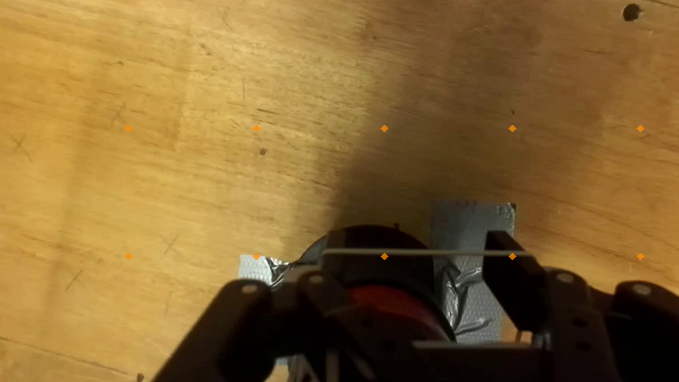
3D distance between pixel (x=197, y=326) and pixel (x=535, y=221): 21.2 cm
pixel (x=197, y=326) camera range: 10.0 cm
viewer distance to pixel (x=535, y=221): 24.7 cm
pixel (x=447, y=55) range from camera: 24.0 cm
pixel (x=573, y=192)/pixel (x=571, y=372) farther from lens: pixel (x=573, y=192)
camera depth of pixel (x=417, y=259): 23.3 cm
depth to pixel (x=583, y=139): 24.0 cm
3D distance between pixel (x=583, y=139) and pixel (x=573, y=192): 3.2 cm
